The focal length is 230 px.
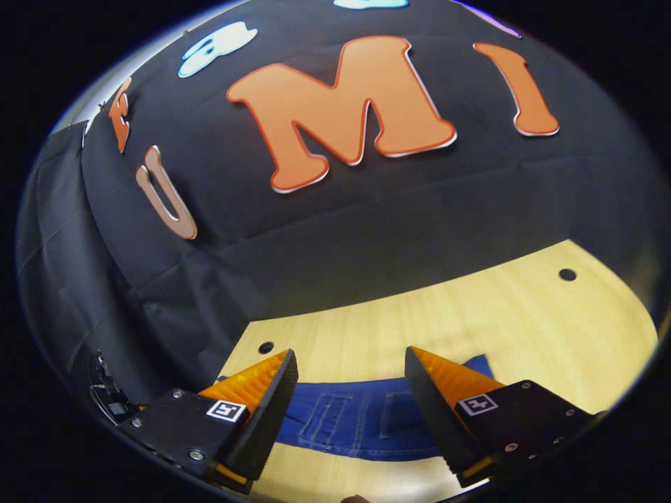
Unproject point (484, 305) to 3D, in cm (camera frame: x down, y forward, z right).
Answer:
(14.1, 42.2, 34.5)

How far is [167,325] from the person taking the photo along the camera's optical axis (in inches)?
23.63

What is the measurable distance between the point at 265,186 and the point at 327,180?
0.418 ft

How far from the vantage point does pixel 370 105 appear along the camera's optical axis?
1.017 ft

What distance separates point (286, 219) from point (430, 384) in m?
0.436

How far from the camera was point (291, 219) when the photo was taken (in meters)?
0.465

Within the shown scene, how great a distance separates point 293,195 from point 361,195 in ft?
0.447

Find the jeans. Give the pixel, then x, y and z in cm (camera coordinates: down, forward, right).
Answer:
(355,419), at (31.4, 27.0, 3.0)

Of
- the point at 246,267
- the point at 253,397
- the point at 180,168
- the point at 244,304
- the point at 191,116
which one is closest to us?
the point at 253,397

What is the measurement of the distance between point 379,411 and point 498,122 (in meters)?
0.644

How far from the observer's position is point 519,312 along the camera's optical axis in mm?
347

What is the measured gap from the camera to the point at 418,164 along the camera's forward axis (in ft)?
1.211

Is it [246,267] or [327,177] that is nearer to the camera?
[327,177]

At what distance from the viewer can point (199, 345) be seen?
2.149 ft

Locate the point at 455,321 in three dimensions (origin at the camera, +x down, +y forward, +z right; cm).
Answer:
(17.3, 42.1, 26.4)

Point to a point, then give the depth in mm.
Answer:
[480,363], 283 mm

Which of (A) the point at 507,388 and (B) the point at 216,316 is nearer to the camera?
(A) the point at 507,388

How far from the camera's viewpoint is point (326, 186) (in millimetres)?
415

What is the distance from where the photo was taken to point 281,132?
13.92 inches
